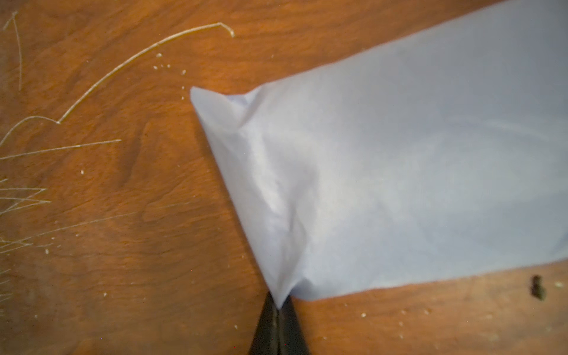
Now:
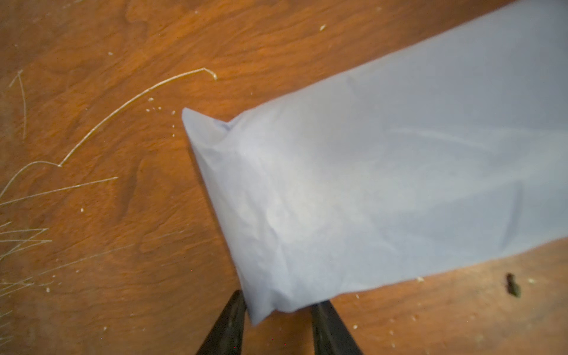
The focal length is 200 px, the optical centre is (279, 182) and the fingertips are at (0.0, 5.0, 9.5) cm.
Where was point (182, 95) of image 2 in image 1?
[194, 53]
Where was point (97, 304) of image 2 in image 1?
[97, 270]
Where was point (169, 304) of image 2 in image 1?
[171, 276]
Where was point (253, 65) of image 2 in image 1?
[276, 23]
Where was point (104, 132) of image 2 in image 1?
[107, 89]
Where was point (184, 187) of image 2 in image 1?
[191, 155]
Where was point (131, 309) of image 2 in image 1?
[132, 278]
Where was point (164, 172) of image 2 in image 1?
[171, 138]
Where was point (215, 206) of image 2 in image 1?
[227, 182]
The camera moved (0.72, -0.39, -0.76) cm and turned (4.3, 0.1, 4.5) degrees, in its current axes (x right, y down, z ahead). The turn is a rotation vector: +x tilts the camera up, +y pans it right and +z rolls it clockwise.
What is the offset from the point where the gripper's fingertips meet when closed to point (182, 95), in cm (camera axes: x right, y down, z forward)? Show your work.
In image 1: (194, 53)
Lens distortion: small
Corrected for the turn = (194, 53) rotated by (-4.3, -0.1, -4.5) degrees = (188, 80)
Parallax in y = 80 - 95 = -15 px
Pixels from centre = 80 - 182 = -102 px
Depth = (focal length * move down - pixels from centre * move ahead) / parallax = (200 * (-0.39) - (-102) * (-0.76)) / (-15) = (-78 - 77.52) / (-15) = -155.52 / (-15) = 10.4 cm
Right of the camera ~ -5.1 cm
Down from the camera ~ -4.3 cm
From the fingertips = (right, down, depth) - fingertips = (-5.1, -4.3, 10.4) - (0.0, 5.0, 9.5) = (-5.1, -9.3, 0.9) cm
Would closing now pinch that exact spot? no
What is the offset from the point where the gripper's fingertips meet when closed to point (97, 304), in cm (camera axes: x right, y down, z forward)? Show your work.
In image 1: (97, 270)
Lens distortion: small
Corrected for the turn = (97, 270) rotated by (-4.3, -0.1, -4.5) degrees = (97, 304)
Parallax in x = 97 - 97 = 0 px, too small to triangulate
Depth ~ 12.5 cm
Right of the camera ~ -11.5 cm
Down from the camera ~ 7.1 cm
From the fingertips = (right, down, depth) - fingertips = (-11.5, 7.1, 12.5) - (0.0, 5.0, 9.5) = (-11.5, 2.1, 3.0) cm
Would closing now pinch that exact spot? no
